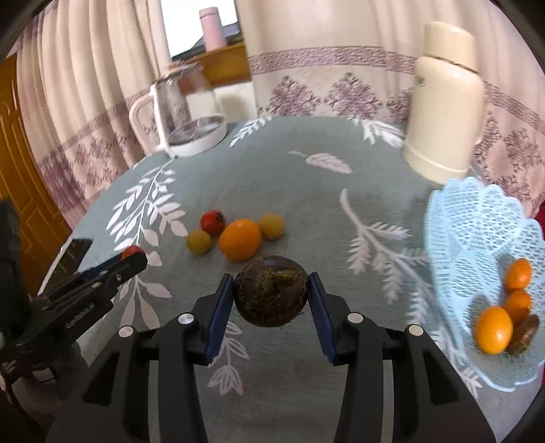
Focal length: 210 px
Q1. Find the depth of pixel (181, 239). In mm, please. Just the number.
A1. 233

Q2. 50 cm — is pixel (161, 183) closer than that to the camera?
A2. Yes

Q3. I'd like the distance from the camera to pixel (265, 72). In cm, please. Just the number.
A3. 39.4

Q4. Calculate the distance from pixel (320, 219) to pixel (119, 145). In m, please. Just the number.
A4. 0.884

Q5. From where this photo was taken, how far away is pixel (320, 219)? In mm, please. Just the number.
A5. 218

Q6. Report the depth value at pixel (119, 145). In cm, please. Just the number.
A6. 66.6

